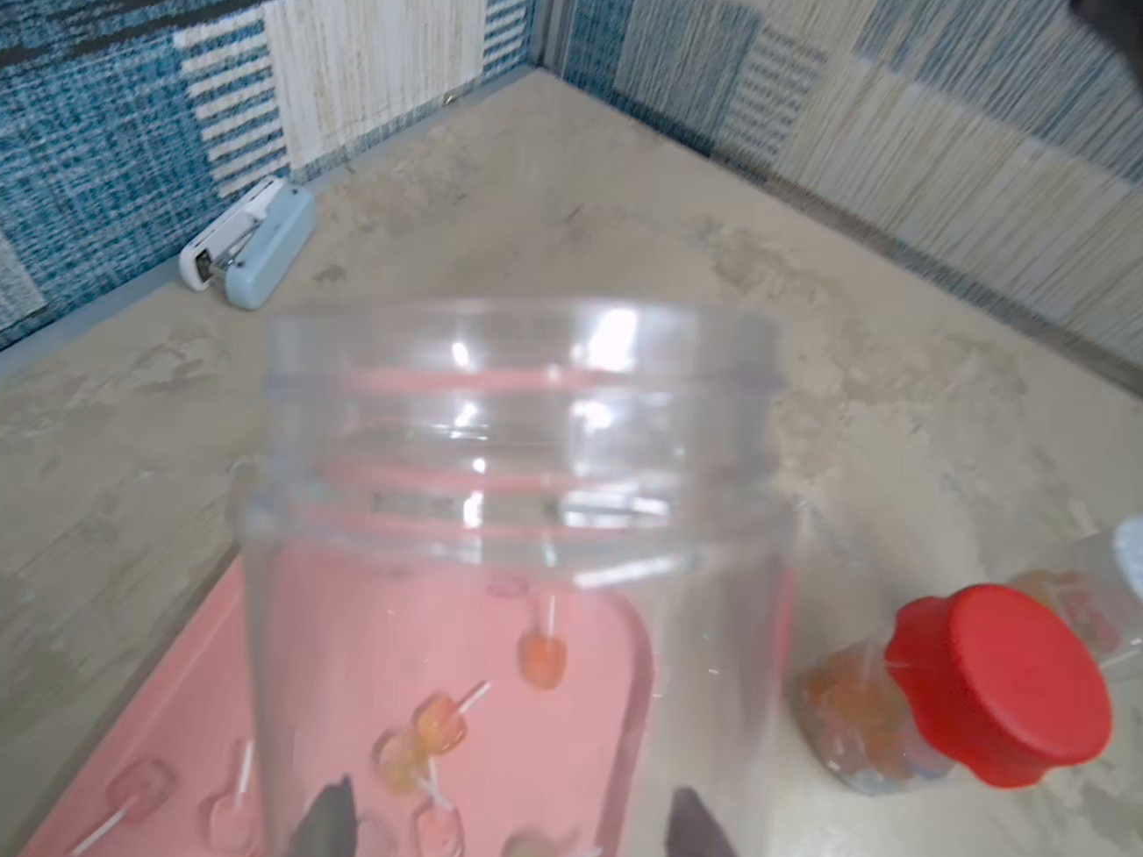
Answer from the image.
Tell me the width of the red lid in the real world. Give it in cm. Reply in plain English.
I'd estimate 7.0 cm.
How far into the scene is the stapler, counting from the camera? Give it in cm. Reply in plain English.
Somewhere near 38.5 cm.
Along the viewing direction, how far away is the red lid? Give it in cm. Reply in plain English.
The camera is 21.7 cm from the red lid.
